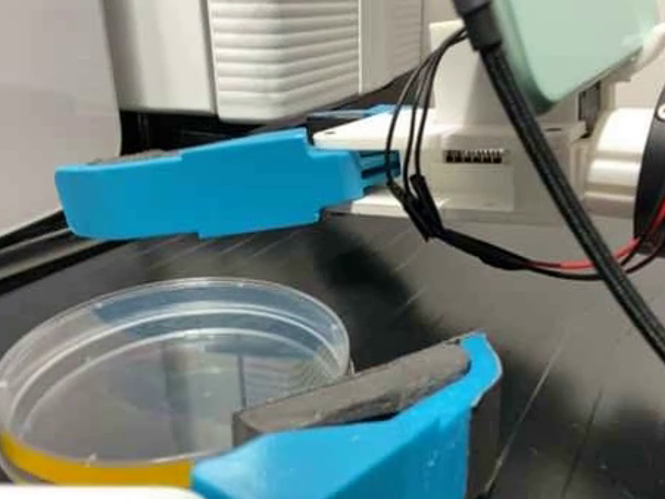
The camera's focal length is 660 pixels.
How far is it from the petri dish at [136, 370] over to the point at [515, 387]? Approximately 11.2 centimeters
Where along the depth axis is the petri dish at [136, 370], counting from the camera? Approximately 19.3 centimeters
What is the range offset of the point at [164, 93] behind the point at [514, 498]? Approximately 27.8 centimeters
